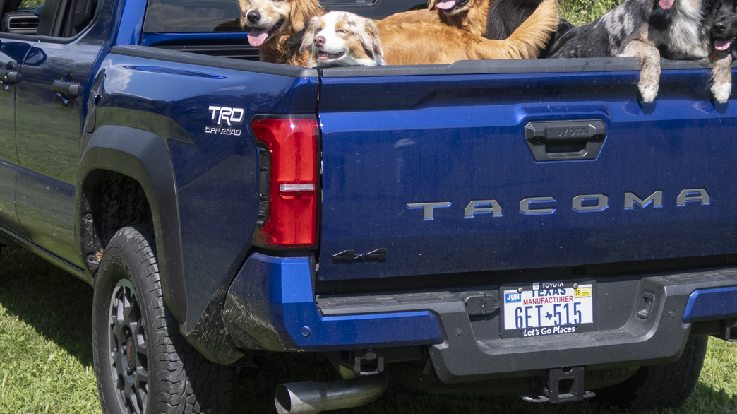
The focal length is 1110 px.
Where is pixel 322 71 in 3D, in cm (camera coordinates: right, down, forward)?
(-14, -41, 340)

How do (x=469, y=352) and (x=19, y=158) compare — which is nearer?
(x=469, y=352)

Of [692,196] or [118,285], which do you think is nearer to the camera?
[692,196]

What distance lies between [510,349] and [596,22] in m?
1.81

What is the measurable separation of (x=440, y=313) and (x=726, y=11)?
1712mm

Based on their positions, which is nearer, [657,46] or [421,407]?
[657,46]

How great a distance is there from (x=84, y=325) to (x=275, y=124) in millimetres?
3376

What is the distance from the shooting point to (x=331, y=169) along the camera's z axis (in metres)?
3.41

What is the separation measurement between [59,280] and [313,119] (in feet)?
14.3

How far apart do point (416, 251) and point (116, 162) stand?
4.61 feet

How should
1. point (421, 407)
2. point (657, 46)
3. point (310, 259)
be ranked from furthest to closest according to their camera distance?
point (421, 407)
point (657, 46)
point (310, 259)

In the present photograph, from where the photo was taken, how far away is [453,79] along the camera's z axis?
11.7 ft

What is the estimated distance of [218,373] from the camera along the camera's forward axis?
165 inches

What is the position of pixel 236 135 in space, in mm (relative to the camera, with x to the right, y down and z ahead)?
(-427, -231, 3580)

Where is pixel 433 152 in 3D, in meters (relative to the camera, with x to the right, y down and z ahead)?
(0.20, -0.17, 3.52)

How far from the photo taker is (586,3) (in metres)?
12.6

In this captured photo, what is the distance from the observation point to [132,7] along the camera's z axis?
4.74 meters

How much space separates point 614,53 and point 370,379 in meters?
1.66

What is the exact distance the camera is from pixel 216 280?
3721 millimetres

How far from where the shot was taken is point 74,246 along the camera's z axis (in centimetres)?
497

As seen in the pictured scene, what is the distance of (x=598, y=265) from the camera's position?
3924 mm

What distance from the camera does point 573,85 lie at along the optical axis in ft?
12.3

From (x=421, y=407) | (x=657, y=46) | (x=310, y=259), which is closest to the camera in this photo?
(x=310, y=259)
